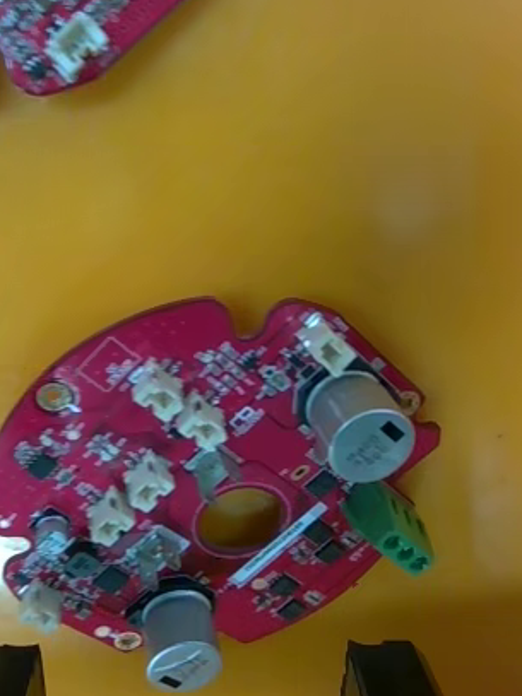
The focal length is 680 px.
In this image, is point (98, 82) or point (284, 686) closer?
point (98, 82)

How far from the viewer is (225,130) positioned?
4.78 inches

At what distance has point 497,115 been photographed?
0.418ft

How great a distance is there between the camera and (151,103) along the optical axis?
0.118 m

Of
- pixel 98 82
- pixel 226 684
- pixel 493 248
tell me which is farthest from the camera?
pixel 226 684

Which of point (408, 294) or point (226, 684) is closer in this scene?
point (408, 294)

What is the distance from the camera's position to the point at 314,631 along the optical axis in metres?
0.169

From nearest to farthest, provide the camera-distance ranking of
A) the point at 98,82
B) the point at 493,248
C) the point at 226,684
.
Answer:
the point at 98,82, the point at 493,248, the point at 226,684

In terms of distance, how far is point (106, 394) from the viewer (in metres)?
0.122

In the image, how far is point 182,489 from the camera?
0.444 ft

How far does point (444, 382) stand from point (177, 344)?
0.198 ft

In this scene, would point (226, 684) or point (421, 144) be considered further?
point (226, 684)

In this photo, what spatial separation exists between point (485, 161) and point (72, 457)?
96mm

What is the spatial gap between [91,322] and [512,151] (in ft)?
0.284

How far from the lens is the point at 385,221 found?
132 millimetres

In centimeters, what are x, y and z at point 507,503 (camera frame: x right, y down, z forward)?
(5.7, 3.6, 16.1)

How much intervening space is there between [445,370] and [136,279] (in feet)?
0.222

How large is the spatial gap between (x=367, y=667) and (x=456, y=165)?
0.089m

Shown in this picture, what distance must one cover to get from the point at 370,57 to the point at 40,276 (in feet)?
0.238

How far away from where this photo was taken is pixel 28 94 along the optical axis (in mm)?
114

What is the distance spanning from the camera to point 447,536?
0.532 feet

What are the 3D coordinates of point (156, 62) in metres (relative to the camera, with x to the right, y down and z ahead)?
(-0.018, -0.050, 0.115)

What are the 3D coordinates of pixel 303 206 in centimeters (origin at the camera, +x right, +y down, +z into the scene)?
(0.8, -2.7, 12.9)
